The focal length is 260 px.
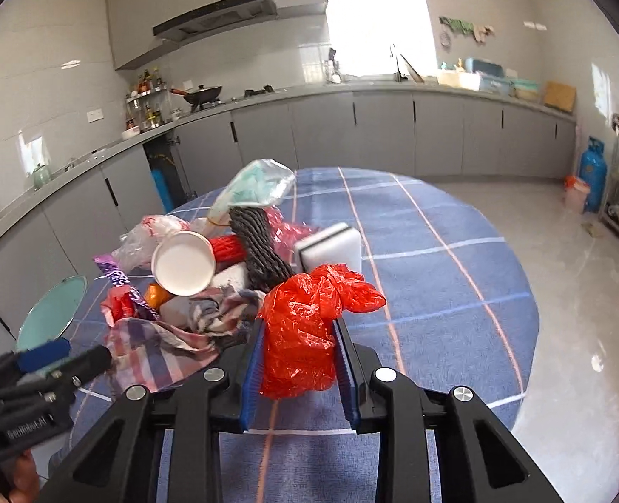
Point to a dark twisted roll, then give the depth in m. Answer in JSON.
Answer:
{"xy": [262, 250], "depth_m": 0.242}

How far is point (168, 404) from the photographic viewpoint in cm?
6.2

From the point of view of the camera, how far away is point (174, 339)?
0.178m

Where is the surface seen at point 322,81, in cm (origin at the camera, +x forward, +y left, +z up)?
(188.4, -12.8, 143.3)

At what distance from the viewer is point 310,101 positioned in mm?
1506

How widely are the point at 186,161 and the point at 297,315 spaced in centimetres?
193.6

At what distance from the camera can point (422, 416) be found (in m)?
0.061

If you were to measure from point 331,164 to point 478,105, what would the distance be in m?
1.271

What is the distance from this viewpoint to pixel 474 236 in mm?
276

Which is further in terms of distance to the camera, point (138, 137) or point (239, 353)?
point (138, 137)

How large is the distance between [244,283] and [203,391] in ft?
0.601

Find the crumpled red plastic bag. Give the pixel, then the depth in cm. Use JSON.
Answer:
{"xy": [310, 322], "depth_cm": 11.4}

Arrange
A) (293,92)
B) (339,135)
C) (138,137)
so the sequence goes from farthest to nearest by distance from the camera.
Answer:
(339,135), (293,92), (138,137)

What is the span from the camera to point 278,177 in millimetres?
299

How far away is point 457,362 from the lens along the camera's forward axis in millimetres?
157

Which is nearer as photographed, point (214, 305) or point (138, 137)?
point (214, 305)

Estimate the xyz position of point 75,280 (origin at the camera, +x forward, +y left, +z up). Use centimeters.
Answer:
(36.5, 46.5, -5.3)

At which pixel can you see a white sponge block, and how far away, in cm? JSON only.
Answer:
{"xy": [332, 248], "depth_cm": 22.1}

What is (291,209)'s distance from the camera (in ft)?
1.331

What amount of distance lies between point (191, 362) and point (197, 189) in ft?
6.227
